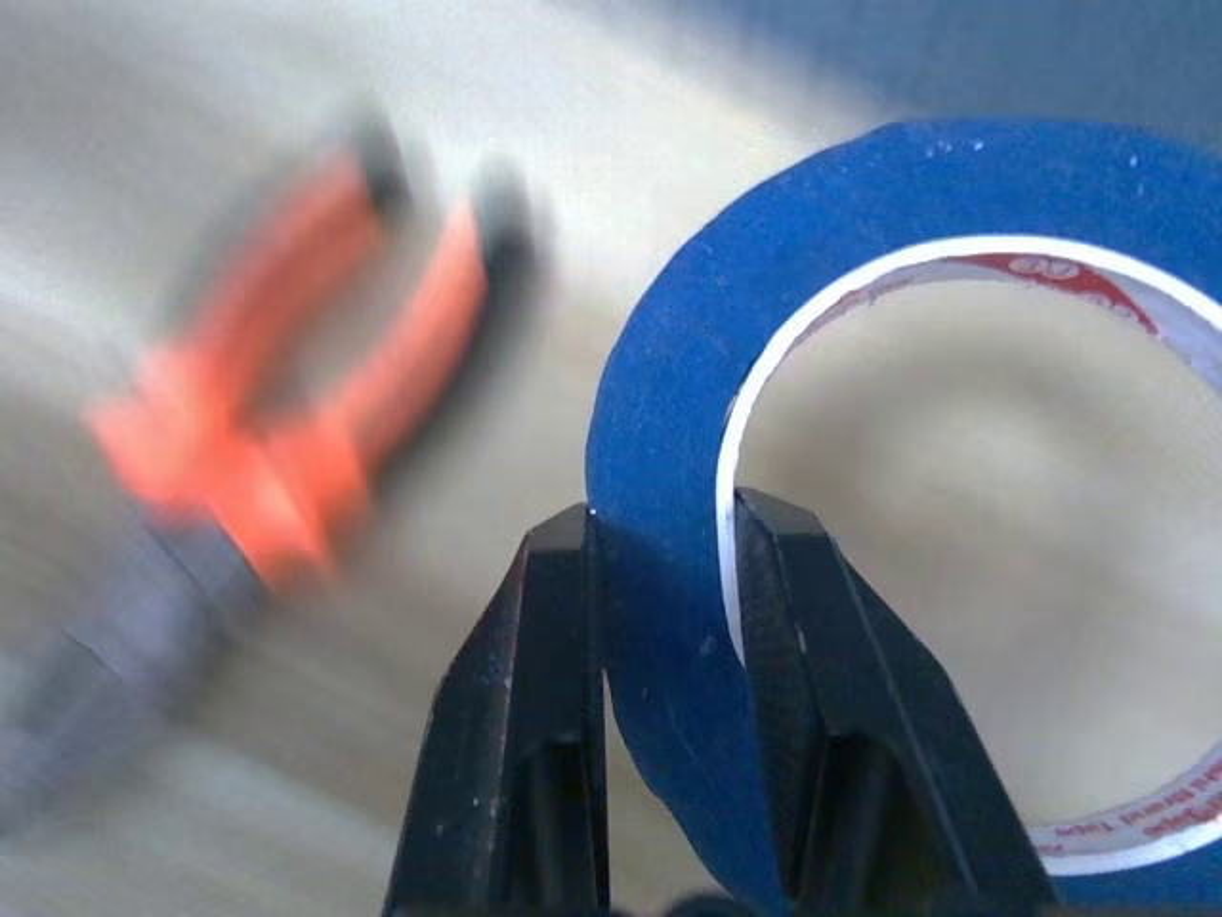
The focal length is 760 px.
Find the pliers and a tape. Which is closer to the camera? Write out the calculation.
Pliers: pixel (249, 497), depth ≈ 13.7 cm
Tape: pixel (1093, 211), depth ≈ 10.0 cm
Compare the depths: 10.0 < 13.7
Closer: tape
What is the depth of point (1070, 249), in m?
0.100
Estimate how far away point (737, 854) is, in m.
0.086
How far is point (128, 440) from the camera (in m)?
0.148
